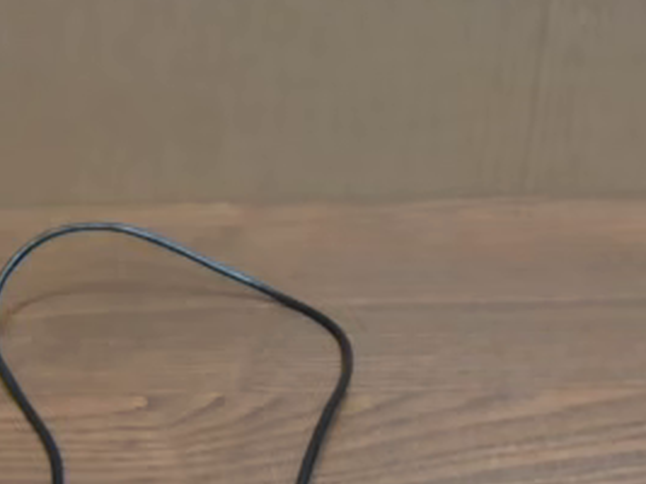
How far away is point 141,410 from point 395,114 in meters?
0.32

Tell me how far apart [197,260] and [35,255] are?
0.395 feet

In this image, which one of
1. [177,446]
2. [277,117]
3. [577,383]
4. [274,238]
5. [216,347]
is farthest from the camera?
[277,117]

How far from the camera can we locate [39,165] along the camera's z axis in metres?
0.61

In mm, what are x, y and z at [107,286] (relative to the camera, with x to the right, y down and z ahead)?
(-139, 29, 505)

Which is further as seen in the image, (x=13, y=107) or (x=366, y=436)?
(x=13, y=107)

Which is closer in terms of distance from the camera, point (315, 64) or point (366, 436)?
point (366, 436)

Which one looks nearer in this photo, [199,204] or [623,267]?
[623,267]

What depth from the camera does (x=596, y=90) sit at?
1.956 feet

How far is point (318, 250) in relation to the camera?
543mm

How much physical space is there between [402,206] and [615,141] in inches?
6.69

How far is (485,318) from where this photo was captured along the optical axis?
46.1 cm

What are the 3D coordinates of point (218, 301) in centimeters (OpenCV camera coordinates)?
(-6.4, 3.7, 48.3)

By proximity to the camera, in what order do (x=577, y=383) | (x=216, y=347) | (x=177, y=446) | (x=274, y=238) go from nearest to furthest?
(x=177, y=446) < (x=577, y=383) < (x=216, y=347) < (x=274, y=238)

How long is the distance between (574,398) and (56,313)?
0.30 meters

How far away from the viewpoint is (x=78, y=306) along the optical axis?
0.48 m

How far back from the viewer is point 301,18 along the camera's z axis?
1.878 feet

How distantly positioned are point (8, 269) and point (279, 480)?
0.25 meters

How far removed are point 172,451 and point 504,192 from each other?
371mm

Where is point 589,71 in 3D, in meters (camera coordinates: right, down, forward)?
(0.194, -0.124, 0.590)

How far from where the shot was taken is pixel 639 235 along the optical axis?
56.0 cm

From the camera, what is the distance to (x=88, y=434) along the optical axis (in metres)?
0.37

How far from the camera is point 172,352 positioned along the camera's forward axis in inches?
17.06
